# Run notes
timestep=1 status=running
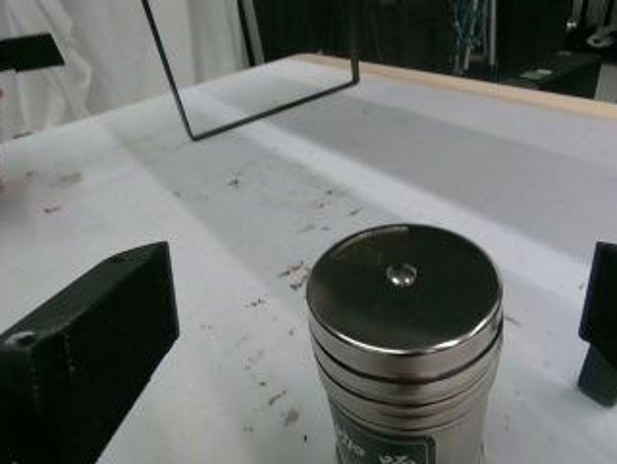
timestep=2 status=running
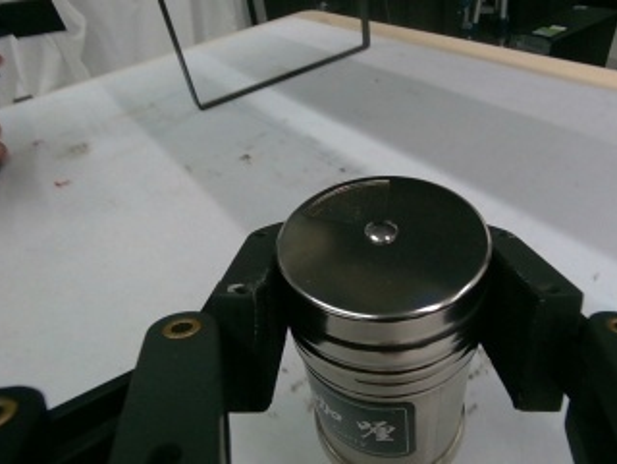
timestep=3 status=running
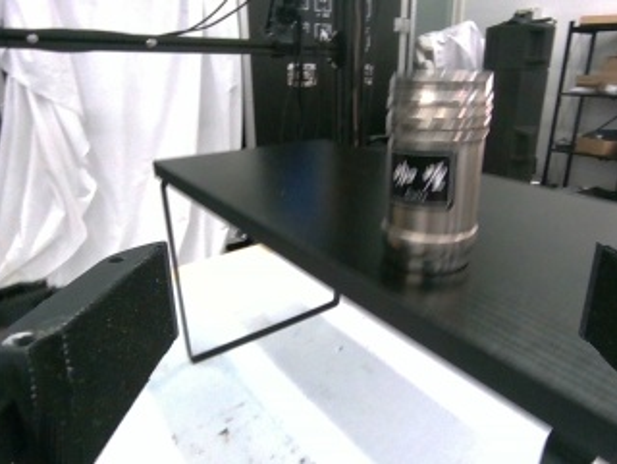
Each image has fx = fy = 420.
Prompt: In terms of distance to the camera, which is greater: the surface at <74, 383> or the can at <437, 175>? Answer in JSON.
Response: {"answer": "can at <437, 175>"}

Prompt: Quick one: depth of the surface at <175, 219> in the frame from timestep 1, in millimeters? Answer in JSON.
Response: {"answer_mm": 282}

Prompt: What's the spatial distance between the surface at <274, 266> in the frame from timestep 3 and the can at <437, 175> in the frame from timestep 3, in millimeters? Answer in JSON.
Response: {"answer_mm": 539}

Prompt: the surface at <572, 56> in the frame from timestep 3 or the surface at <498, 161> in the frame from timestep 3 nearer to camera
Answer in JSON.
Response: {"answer": "surface at <498, 161> in the frame from timestep 3"}

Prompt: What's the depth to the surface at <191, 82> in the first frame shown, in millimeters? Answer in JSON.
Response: {"answer_mm": 1782}

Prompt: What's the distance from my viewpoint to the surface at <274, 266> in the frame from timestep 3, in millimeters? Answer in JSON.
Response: {"answer_mm": 684}

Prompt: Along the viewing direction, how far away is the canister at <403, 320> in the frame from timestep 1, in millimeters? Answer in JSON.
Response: {"answer_mm": 76}

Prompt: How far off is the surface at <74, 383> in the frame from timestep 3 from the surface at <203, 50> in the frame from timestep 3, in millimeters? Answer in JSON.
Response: {"answer_mm": 1268}

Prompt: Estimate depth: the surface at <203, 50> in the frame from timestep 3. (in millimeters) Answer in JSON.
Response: {"answer_mm": 1188}

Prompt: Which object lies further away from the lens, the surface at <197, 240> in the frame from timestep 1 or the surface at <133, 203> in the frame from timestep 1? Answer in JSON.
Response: {"answer": "surface at <133, 203> in the frame from timestep 1"}

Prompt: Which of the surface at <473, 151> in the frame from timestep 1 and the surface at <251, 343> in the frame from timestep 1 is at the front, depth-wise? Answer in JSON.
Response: {"answer": "surface at <251, 343> in the frame from timestep 1"}

